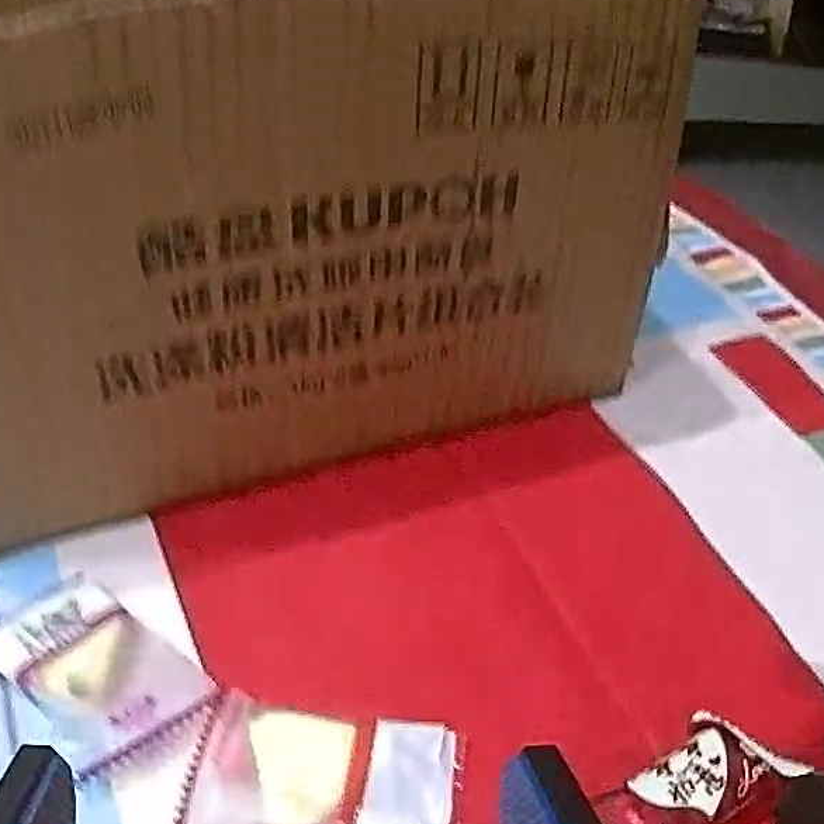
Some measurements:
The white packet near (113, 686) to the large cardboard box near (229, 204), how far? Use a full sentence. The Euclidean distance from the white packet near (113, 686) to the large cardboard box near (229, 204) measures 12.0 cm.
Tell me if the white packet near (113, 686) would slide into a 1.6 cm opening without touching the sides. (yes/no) No
